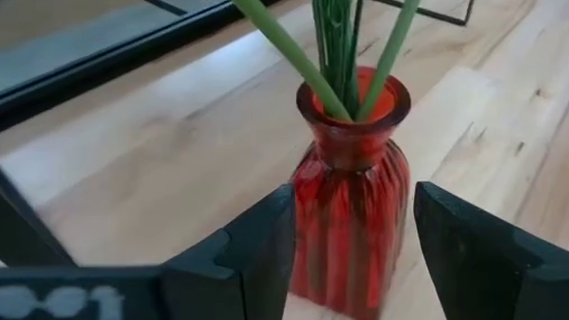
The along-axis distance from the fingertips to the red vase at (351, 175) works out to 0.8 inches.
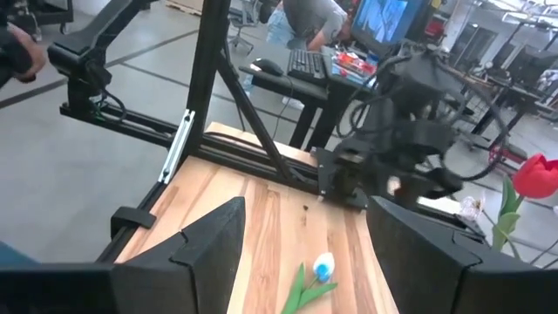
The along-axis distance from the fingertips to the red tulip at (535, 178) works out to 6.3 inches.
